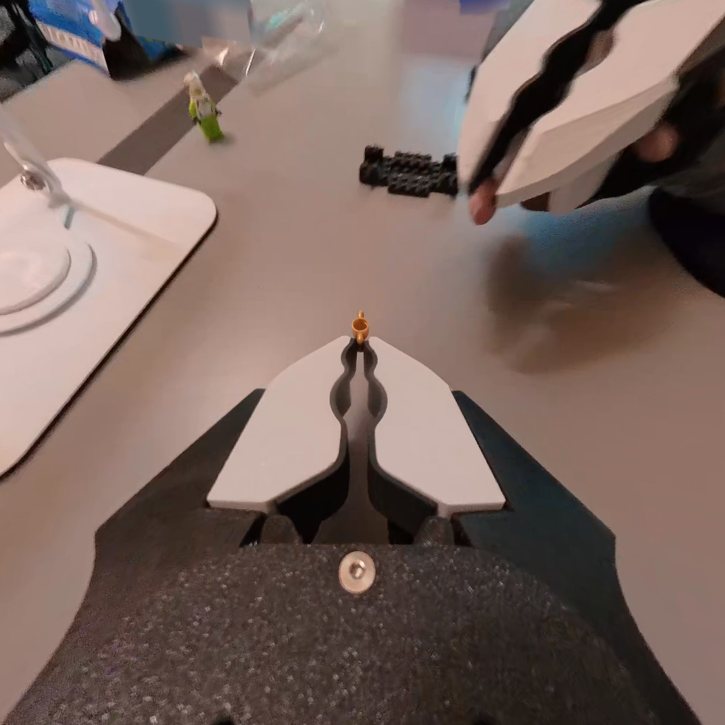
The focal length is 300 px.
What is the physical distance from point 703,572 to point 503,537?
156mm

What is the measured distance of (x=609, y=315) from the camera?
0.634ft

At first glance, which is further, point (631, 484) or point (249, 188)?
point (249, 188)

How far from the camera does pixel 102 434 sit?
0.16 m

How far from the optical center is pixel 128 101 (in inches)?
11.72

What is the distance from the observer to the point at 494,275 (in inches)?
8.15

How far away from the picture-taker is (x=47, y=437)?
0.511ft

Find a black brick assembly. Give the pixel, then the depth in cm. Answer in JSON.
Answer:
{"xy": [408, 174], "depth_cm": 25.0}

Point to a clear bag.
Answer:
(282, 47)

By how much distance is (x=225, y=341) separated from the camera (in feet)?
0.60

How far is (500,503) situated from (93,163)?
36.5 cm

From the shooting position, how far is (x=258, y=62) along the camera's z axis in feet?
1.07

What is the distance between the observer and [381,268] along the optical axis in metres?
0.21

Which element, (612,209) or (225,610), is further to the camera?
(612,209)

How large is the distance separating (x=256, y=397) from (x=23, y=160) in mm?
265

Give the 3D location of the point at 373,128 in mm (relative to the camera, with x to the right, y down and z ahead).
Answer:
(10, -217, 282)

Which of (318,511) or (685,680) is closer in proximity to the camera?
(318,511)

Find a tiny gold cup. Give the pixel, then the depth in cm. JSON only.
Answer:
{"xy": [360, 325], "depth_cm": 13.7}

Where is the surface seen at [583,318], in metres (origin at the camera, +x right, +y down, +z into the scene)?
(0.140, -0.028, 0.192)

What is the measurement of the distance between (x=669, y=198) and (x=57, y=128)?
1.689 ft
